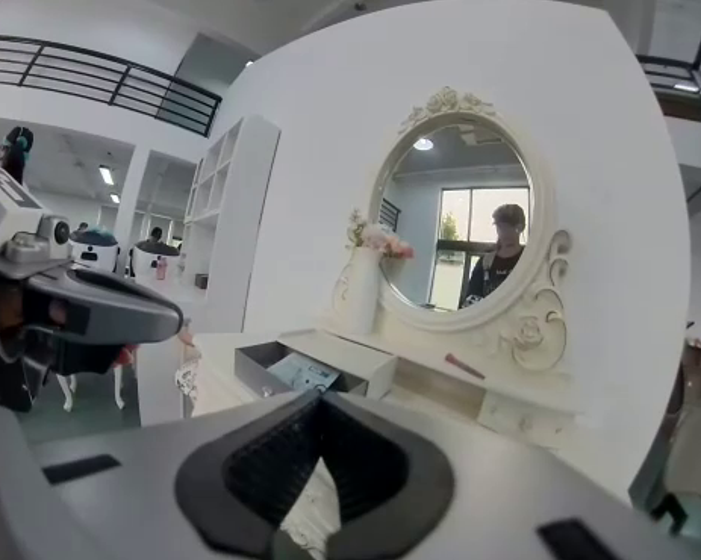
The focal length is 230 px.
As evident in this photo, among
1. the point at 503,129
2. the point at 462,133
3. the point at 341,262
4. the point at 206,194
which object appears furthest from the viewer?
the point at 206,194

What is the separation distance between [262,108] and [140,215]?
9.601ft

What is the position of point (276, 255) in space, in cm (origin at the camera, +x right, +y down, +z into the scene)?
(-36.9, -12.6, 109.8)

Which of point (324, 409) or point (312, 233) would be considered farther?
point (312, 233)

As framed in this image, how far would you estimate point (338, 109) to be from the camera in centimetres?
90.6

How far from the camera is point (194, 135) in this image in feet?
8.34

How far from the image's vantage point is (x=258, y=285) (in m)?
1.19

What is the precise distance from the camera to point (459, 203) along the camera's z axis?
1.935 ft

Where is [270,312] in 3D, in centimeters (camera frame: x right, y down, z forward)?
(-39.5, 16.2, 107.8)

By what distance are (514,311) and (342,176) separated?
0.72 m

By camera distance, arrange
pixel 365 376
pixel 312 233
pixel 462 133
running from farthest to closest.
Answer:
pixel 312 233 → pixel 462 133 → pixel 365 376

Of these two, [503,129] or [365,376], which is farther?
[503,129]

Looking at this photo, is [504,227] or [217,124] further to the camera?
[217,124]

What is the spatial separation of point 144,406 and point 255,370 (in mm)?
1095

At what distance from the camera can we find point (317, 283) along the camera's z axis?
87.0 centimetres

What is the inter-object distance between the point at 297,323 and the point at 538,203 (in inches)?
34.83

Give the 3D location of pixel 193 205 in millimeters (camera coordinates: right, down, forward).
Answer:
(-1219, -597, 1504)

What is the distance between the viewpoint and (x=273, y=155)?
1254 mm

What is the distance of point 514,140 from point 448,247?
1.070ft

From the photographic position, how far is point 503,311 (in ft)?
1.53

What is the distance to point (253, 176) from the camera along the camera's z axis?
118.2 centimetres

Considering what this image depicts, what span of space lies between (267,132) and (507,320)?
4.905 ft

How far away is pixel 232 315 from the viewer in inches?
47.37
